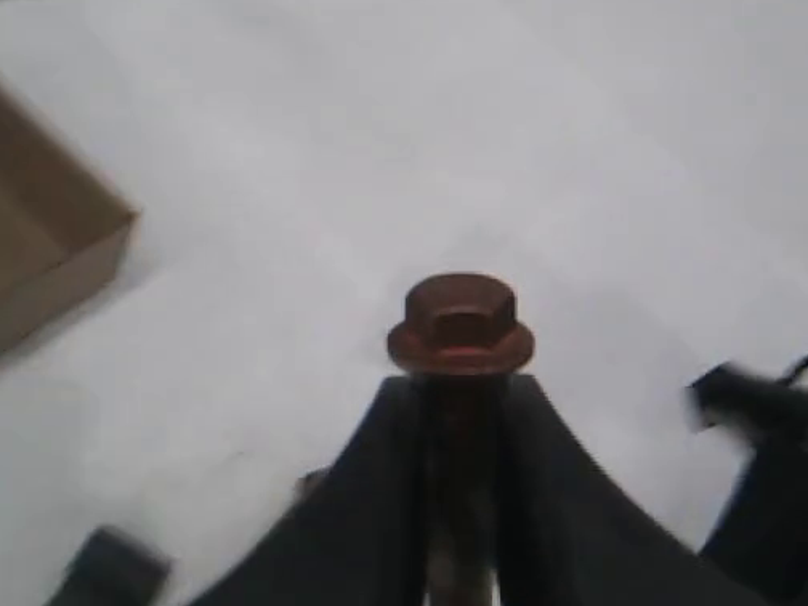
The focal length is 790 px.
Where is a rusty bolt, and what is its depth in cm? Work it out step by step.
Pixel: (460, 327)
Opposite edges: (399, 324), (521, 324)
Size in pixels = 521 - 399 = 122 px
Physical size ≈ 1.6 cm
Distance = focal length × physical size / size in pixels = 790 × 1.6 / 122 = 10.4 cm
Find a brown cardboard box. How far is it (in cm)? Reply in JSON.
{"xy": [29, 231], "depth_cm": 40.4}
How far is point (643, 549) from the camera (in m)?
0.072
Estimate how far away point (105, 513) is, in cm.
33.4
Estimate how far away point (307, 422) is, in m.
0.415
